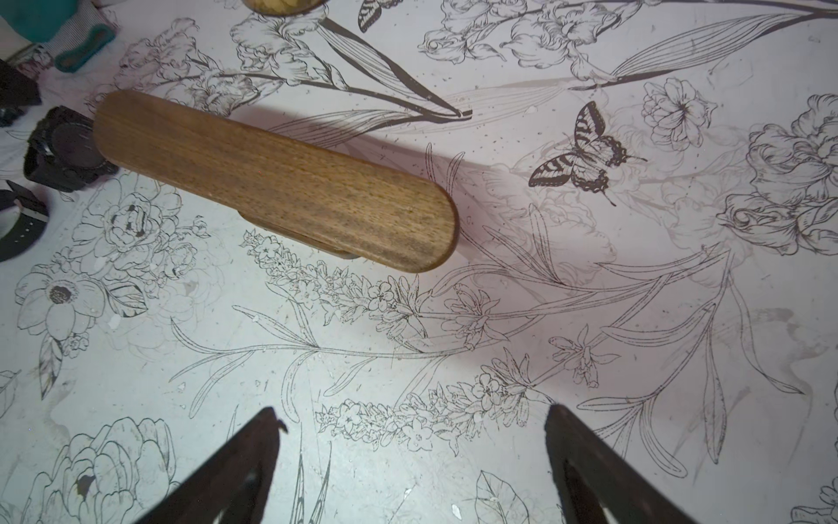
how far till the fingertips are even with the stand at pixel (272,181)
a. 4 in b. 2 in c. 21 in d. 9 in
a
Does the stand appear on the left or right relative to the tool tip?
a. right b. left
b
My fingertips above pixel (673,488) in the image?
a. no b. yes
b
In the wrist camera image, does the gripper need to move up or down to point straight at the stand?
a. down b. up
b
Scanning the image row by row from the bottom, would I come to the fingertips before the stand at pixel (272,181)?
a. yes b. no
a
